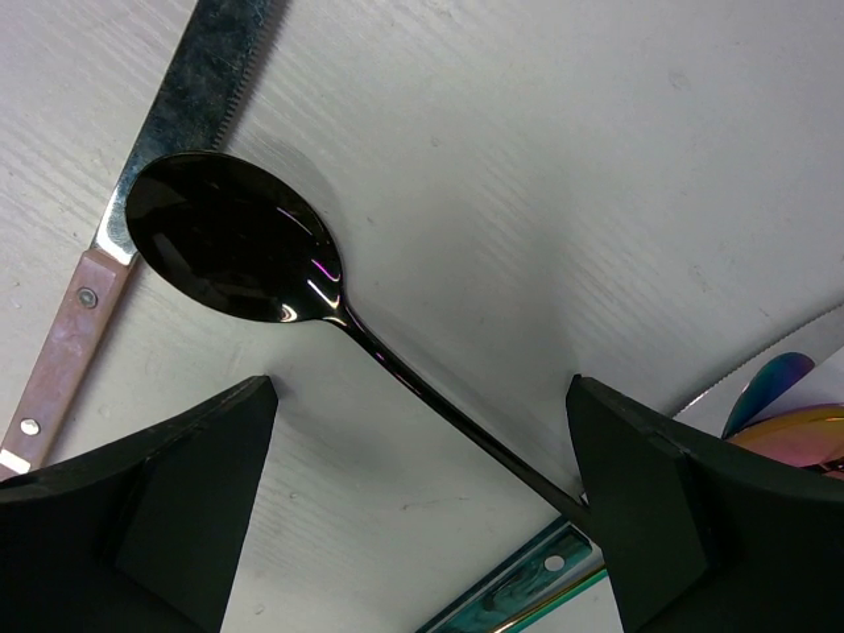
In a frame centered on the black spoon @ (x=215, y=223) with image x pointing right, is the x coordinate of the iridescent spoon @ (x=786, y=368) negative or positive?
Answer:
positive
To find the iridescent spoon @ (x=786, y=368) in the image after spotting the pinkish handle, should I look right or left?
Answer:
right
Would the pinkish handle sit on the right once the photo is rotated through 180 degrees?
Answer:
yes
